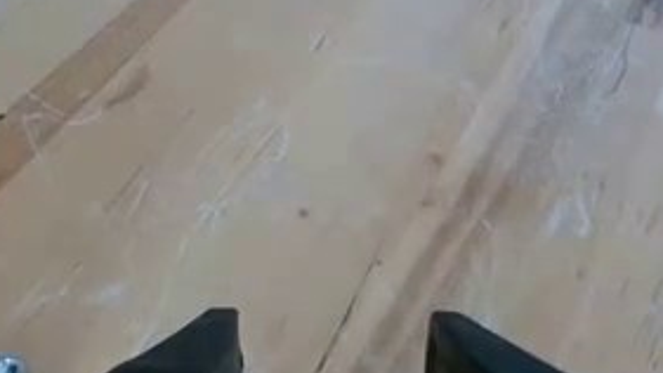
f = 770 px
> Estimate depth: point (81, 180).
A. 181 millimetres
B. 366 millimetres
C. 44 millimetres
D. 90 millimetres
A.
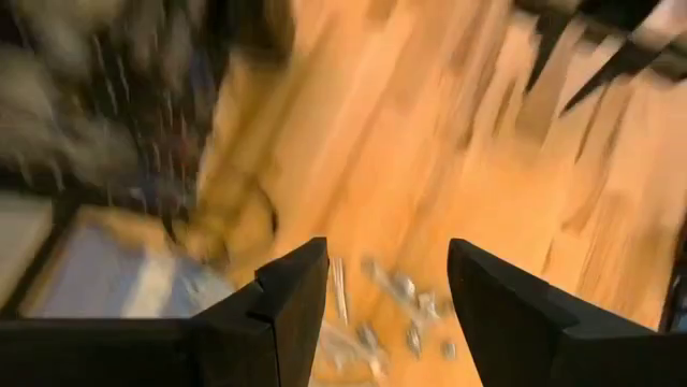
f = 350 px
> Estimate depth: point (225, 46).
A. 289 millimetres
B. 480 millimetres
B.
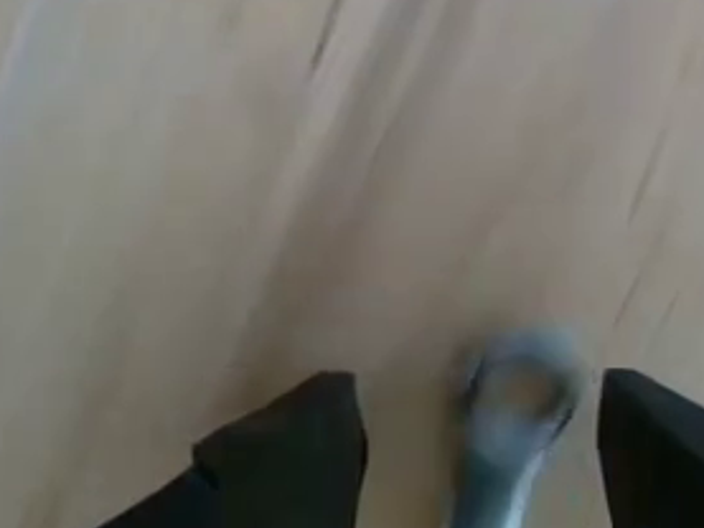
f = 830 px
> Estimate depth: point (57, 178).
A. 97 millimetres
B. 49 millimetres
A.
